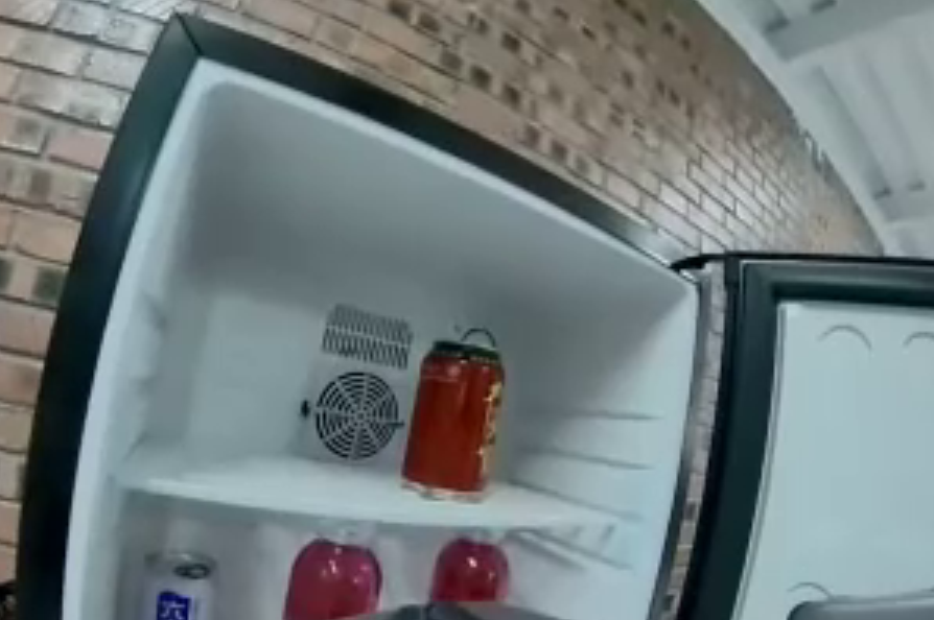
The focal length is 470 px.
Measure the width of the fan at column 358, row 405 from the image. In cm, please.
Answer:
8.4
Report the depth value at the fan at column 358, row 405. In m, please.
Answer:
0.439
